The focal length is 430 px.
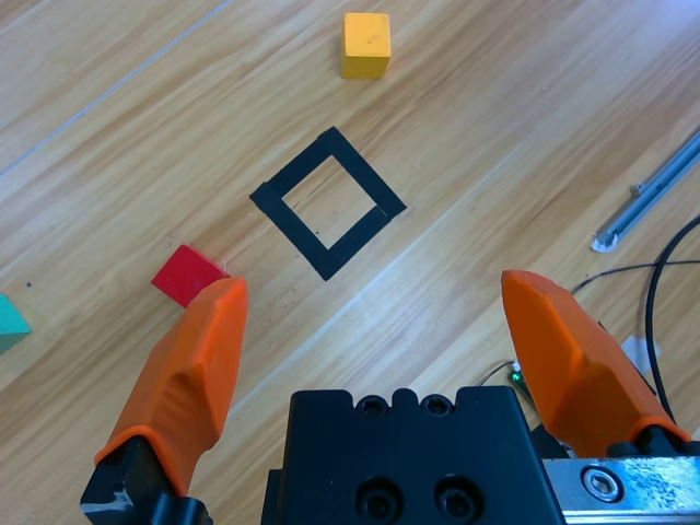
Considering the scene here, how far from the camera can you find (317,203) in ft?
1.28

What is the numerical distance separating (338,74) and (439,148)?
0.12 meters

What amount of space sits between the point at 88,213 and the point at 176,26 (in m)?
0.19

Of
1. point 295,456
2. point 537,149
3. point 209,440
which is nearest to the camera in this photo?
point 295,456

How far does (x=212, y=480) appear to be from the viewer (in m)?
0.36

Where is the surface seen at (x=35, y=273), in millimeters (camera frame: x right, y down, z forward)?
(-267, 7, 362)

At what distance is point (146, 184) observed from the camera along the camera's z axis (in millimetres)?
378

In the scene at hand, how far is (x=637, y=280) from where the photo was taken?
0.41m

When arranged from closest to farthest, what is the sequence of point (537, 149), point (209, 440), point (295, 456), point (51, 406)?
point (295, 456) < point (209, 440) < point (51, 406) < point (537, 149)

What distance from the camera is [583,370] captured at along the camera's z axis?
0.09 m

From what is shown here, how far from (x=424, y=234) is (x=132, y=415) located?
34.1cm

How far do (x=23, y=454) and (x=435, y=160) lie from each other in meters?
0.43

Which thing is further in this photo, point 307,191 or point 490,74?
point 490,74

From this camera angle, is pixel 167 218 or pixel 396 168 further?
pixel 396 168

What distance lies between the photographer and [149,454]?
0.08 meters

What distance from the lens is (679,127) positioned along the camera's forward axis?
1.429 feet

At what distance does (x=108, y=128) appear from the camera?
0.38 metres

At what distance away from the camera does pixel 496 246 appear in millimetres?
404

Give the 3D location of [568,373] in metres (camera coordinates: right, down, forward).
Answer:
(0.050, 0.025, 0.097)

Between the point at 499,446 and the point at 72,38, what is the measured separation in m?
0.48

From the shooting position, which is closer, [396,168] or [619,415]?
[619,415]

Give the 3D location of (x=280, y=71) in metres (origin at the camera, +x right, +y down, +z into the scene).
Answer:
(-0.064, -0.181, 0.399)

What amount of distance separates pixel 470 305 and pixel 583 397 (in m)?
0.31
